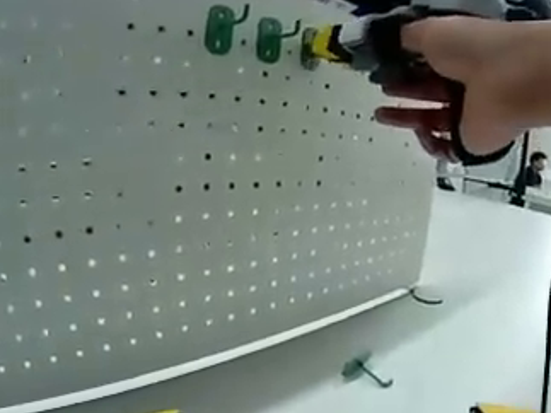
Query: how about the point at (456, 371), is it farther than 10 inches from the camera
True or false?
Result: true
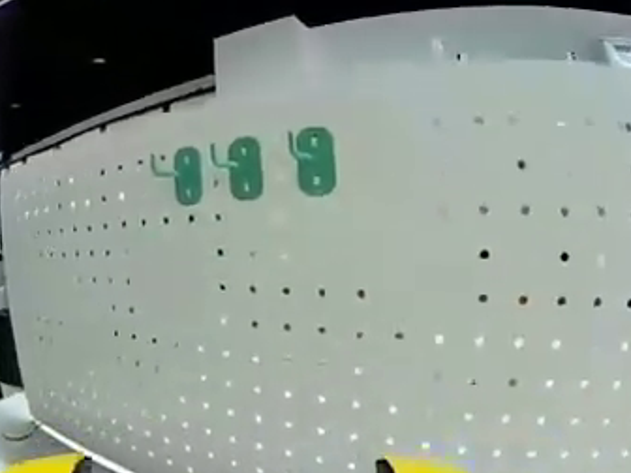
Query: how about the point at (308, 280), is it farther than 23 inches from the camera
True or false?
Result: false
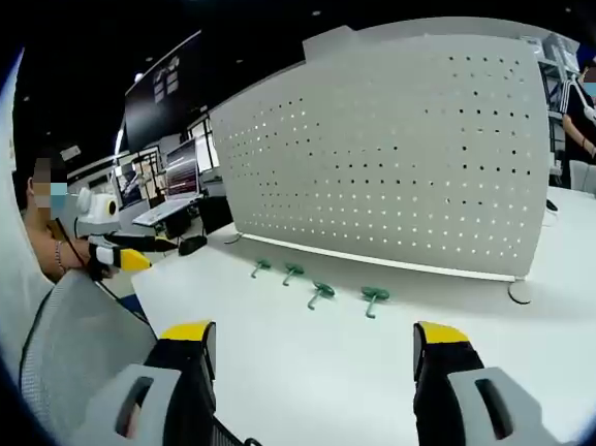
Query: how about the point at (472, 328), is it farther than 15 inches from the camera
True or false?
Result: false
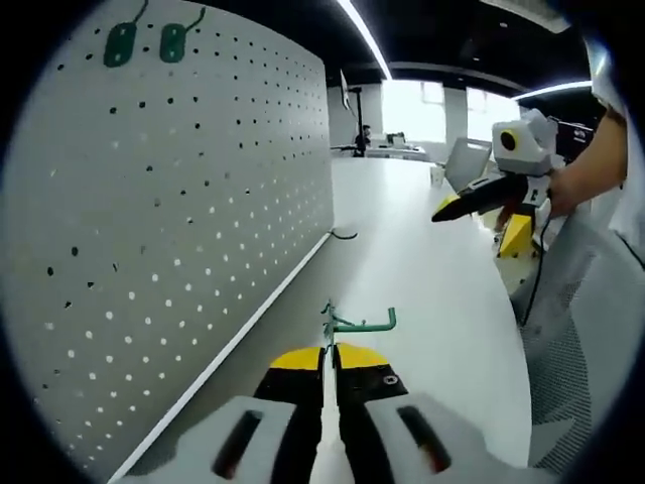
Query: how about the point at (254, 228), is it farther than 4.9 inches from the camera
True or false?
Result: true
